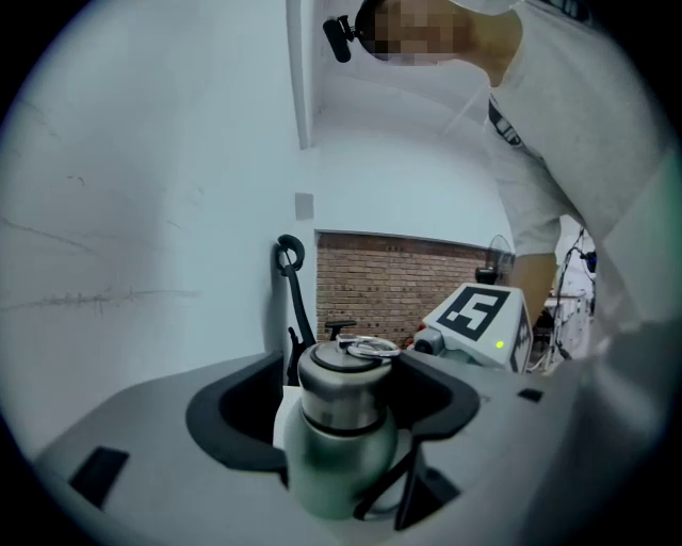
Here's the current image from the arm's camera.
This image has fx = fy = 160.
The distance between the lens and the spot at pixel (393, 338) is 1.61 m.
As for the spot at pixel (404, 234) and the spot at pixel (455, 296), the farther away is the spot at pixel (404, 234).
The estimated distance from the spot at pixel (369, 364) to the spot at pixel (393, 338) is 1.74 m.
